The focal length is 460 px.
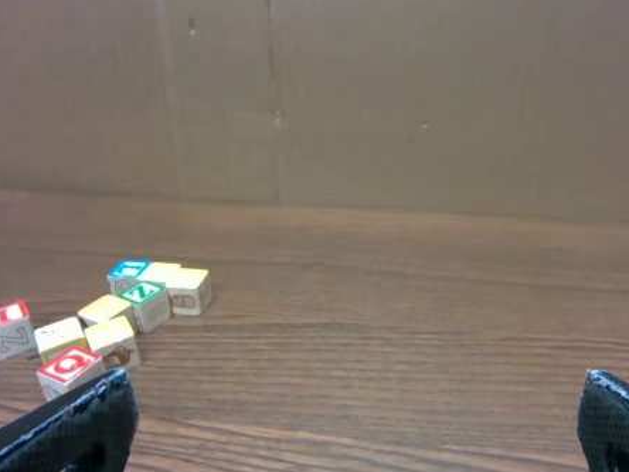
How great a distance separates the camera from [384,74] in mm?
556

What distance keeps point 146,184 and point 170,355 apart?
0.37 m

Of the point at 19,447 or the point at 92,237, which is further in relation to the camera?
the point at 92,237

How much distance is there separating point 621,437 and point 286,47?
0.56 metres

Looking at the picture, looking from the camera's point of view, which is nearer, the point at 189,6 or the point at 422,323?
the point at 422,323

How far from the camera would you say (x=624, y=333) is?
383 millimetres

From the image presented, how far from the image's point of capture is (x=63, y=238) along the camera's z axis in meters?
0.58

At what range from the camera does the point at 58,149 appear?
0.69 m

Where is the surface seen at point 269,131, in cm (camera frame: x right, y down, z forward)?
(-5.8, -14.0, 61.7)

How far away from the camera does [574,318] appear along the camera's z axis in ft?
1.32

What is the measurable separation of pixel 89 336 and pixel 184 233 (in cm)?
23.6

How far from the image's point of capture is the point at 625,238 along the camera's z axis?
21.19 inches

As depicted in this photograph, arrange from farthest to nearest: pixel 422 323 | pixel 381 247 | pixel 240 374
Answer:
pixel 381 247 → pixel 422 323 → pixel 240 374

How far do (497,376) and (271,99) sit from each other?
42.8cm

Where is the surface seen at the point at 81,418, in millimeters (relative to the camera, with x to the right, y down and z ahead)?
(-39, 31, 81)

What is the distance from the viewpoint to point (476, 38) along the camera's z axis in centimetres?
51.7

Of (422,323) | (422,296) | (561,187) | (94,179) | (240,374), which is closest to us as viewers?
(240,374)

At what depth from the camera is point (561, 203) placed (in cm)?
58.4

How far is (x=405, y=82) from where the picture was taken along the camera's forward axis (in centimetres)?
55.5

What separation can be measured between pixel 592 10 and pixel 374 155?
299 millimetres

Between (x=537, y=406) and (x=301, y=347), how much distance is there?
185mm

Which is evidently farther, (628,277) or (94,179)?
(94,179)

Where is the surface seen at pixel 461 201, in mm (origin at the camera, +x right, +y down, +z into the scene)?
(200, -46, 609)
